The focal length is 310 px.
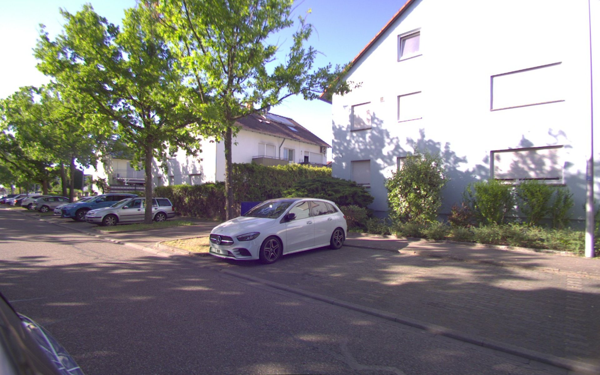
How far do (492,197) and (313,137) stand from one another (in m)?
25.3

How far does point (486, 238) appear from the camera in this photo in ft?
30.4

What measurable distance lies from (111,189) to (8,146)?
11.1 meters

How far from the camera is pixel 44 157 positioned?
25.1 metres

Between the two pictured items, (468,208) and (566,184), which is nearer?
(566,184)

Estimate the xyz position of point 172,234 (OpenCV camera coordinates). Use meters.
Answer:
(-5.07, 1.93, 12.85)

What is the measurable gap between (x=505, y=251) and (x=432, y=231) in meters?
2.15

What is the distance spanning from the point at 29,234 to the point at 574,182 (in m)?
20.4

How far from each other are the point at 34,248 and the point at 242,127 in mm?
7063

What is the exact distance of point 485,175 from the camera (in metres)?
11.7

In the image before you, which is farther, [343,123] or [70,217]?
[70,217]

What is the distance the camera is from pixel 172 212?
17998 mm

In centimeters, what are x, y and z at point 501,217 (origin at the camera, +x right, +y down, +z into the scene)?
(740, 109, 1118)

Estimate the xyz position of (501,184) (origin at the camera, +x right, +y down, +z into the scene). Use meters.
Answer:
(7.38, -0.06, 11.17)

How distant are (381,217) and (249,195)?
7.73 meters

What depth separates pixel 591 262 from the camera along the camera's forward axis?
698 centimetres

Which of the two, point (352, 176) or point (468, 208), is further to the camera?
point (352, 176)

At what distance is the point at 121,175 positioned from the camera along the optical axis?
40721mm

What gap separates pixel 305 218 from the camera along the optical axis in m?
8.40

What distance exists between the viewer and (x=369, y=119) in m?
15.0

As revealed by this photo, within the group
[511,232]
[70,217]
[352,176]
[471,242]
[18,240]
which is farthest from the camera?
[70,217]

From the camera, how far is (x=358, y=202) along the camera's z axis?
13.4 meters

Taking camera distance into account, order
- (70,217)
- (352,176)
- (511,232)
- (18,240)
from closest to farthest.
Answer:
(511,232) < (18,240) < (352,176) < (70,217)
